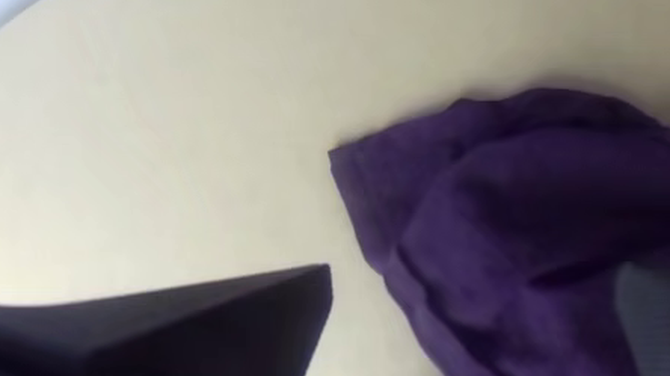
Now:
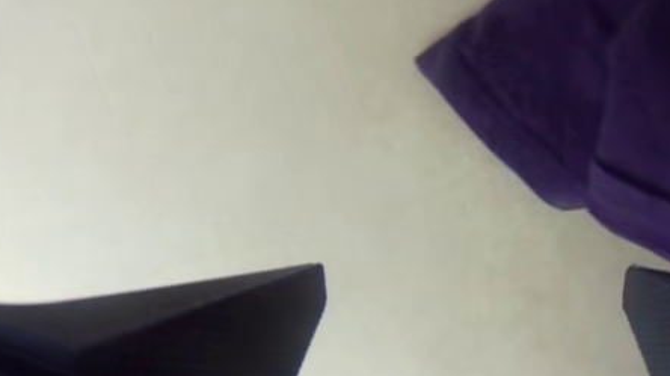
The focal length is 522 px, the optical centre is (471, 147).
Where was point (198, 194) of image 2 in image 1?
hidden
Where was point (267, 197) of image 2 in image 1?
hidden
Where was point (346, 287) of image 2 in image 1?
hidden
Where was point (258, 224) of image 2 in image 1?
hidden
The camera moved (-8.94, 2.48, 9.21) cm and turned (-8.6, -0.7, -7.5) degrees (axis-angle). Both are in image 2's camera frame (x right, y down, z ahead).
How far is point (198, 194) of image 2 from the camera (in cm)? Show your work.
In image 1: hidden, so can't triangulate
Depth: about 19.8 cm
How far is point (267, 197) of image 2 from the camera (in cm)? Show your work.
In image 1: hidden, so can't triangulate
Depth: about 20.0 cm
